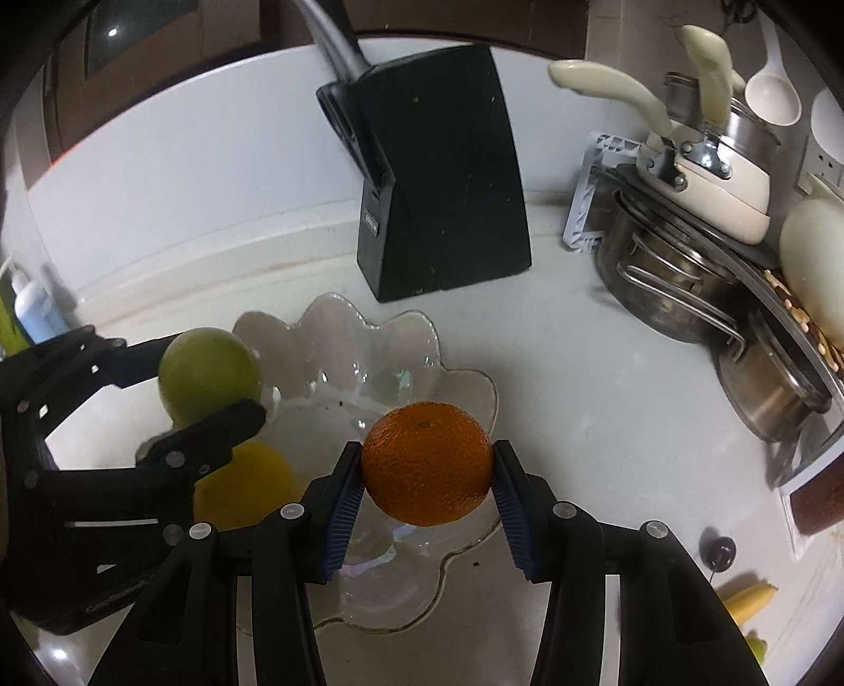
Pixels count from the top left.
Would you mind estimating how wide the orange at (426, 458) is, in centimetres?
4.3
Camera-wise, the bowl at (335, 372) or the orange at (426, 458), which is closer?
orange
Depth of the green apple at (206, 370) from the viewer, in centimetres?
11.0
